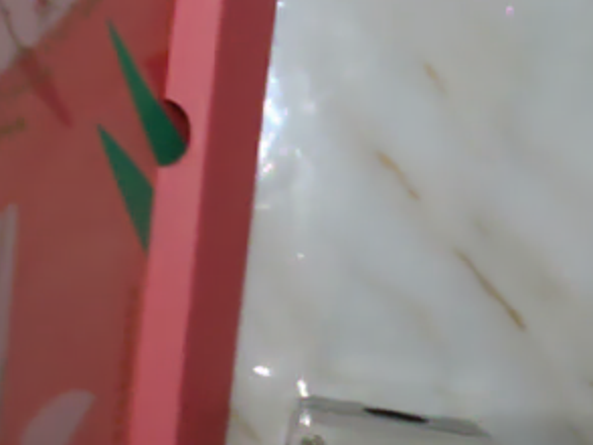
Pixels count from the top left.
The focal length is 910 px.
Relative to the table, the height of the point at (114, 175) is 5 cm.
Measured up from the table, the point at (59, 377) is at 6 cm.
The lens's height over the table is 33 cm.
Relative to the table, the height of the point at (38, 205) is 8 cm.
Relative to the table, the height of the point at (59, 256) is 7 cm.
